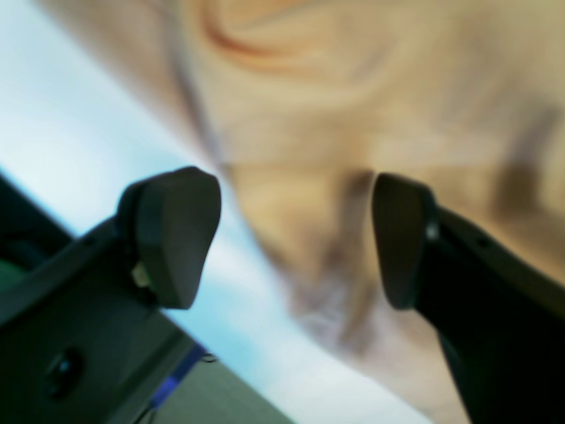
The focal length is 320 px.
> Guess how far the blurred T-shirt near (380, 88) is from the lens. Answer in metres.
0.124 m
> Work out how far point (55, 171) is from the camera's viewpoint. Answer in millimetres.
156 mm
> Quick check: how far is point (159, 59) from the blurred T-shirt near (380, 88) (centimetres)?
9.3 cm
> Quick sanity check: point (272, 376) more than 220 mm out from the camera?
no
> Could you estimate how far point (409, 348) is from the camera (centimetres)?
15.1 cm
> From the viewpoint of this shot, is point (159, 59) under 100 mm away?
no
